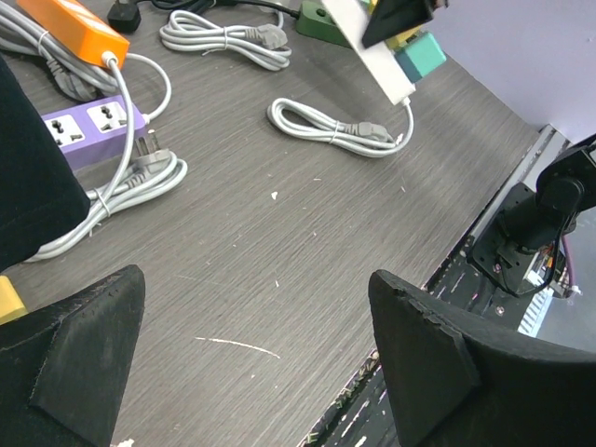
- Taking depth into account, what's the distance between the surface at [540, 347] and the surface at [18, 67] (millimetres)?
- They're about 509 mm apart.
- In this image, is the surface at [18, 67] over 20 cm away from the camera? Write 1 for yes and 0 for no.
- 1
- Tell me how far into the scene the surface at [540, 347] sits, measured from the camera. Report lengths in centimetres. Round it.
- It's roughly 8 cm from the lens.
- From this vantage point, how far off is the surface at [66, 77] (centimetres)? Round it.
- About 40 cm from the camera.
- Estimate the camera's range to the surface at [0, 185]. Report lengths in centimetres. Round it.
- It's 14 cm away.
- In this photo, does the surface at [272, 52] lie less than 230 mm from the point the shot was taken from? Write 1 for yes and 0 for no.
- 0
